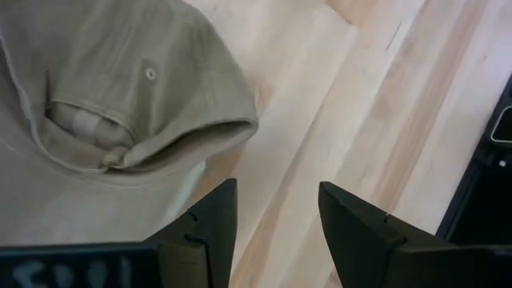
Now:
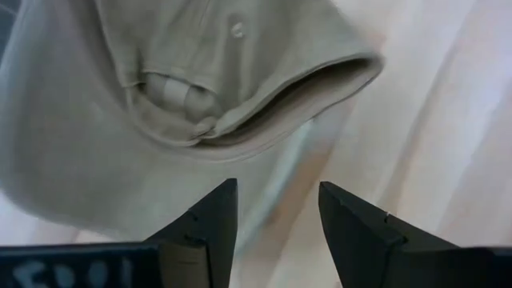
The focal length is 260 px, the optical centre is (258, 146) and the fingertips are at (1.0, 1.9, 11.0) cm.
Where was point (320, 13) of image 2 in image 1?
[223, 70]
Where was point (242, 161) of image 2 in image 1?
[146, 188]
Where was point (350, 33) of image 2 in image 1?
[245, 94]
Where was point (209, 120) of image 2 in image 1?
[118, 151]
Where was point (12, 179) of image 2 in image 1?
out of view
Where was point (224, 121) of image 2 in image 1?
[132, 155]
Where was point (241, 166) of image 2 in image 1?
[145, 192]
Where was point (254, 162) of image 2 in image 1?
[156, 190]
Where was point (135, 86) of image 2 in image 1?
[42, 114]
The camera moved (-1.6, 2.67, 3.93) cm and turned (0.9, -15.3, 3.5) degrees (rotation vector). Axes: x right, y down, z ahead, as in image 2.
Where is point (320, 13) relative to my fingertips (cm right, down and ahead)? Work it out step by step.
Same point in image 1: (223, 70)
Lens distortion: small
With the camera's turn undone = (223, 70) rotated by (-0.9, 15.3, -3.5) degrees = (288, 75)
Shift in y = 75 − 13 = 62 px
Pixels from centre = 75 − 146 = -71 px
Depth = (focal length × move down − pixels from centre × move ahead) / shift = (260 × 2.67 − (-71) × 3.93) / 62 = (694.2 − (-279.03)) / 62 = 973.23 / 62 = 15.7 cm
Right of the camera = (x − centre x) × depth / focal length = (320 − 258) × 15.7 / 260 = 3.7 cm
Down from the camera = (y − centre y) × depth / focal length = (13 − 146) × 15.7 / 260 = -8.0 cm
From the fingertips = (right, down, depth) − fingertips = (3.7, -8.0, 15.7) − (1.0, 1.9, 11.0) = (2.7, -9.9, 4.7) cm
Between the fingers? no
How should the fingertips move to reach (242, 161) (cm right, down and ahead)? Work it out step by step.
Same point in image 1: (146, 188)
Lens distortion: small
With the camera's turn undone = (146, 188) rotated by (-0.9, 15.3, -3.5) degrees = (224, 193)
Shift in y = 193 − 161 = 32 px
Pixels from centre = 193 − 146 = 47 px
Depth = (focal length × move down − pixels from centre × move ahead) / shift = (260 × 2.67 − 47 × 3.93) / 32 = (694.2 − 184.71) / 32 = 509.49 / 32 = 15.9 cm
Right of the camera = (x − centre x) × depth / focal length = (242 − 258) × 15.9 / 260 = -1.0 cm
Down from the camera = (y − centre y) × depth / focal length = (161 − 146) × 15.9 / 260 = 0.9 cm
From the fingertips = (right, down, depth) − fingertips = (-1.0, 0.9, 15.9) − (1.0, 1.9, 11.0) = (-2.0, -1.0, 4.9) cm
Between the fingers? no
